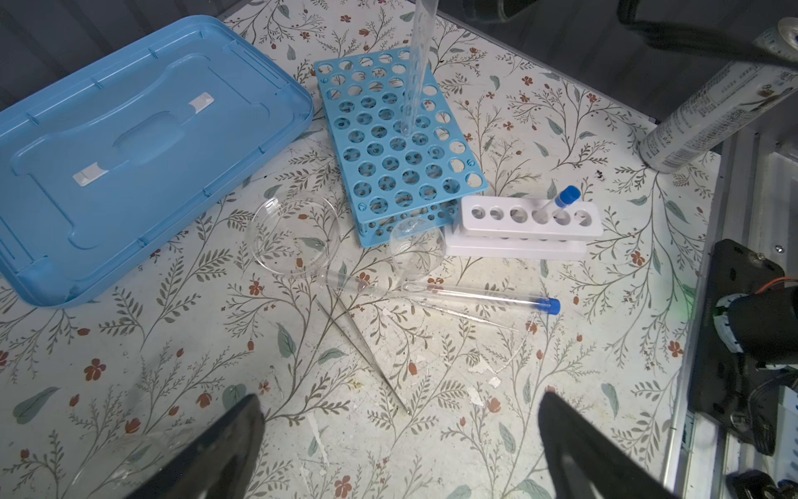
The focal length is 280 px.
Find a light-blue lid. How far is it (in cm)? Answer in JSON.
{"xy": [131, 144], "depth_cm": 32.2}
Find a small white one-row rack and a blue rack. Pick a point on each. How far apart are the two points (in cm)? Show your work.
Small white one-row rack: pixel (494, 229), depth ≈ 26.6 cm
Blue rack: pixel (405, 177), depth ≈ 27.0 cm
Difference across the image ≈ 9.6 cm
Depth difference = 27.0 - 26.6 = 0.4 cm
Distance = √(difference across the image² + depth difference²) = √(9.6² + 0.4²) = 9.6 cm
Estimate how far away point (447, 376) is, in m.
0.264
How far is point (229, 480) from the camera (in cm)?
8.0
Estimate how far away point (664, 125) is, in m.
0.343
